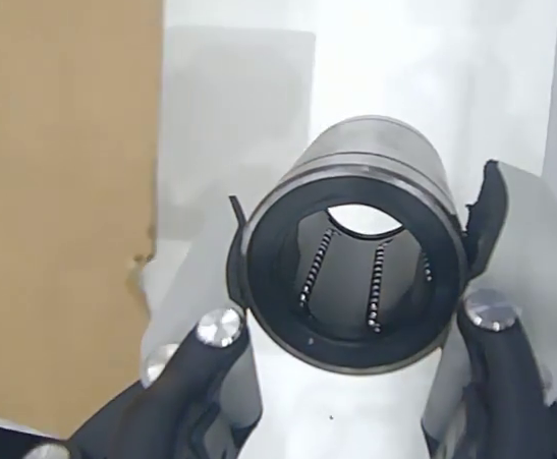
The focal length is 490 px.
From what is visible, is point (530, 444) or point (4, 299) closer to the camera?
point (530, 444)

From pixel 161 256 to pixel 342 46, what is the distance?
203mm

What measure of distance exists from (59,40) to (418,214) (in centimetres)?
15.6

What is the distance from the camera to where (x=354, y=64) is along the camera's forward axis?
1.065ft

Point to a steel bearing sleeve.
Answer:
[365,162]

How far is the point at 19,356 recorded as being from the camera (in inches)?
8.24

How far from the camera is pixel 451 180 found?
313 mm

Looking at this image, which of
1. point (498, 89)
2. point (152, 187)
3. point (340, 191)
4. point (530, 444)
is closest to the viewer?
point (530, 444)

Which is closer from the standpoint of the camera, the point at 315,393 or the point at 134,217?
the point at 134,217

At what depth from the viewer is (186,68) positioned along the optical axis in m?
0.354

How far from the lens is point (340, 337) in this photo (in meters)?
0.116

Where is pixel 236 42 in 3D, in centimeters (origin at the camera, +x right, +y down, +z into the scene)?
(-3.2, -13.3, 34.3)

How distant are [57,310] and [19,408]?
1.86 inches

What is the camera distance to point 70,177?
0.628 feet

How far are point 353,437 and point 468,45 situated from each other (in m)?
0.283

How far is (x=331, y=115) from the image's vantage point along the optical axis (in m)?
0.333

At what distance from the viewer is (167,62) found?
0.357 metres

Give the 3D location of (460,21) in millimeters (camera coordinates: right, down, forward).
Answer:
(118, -138, 302)
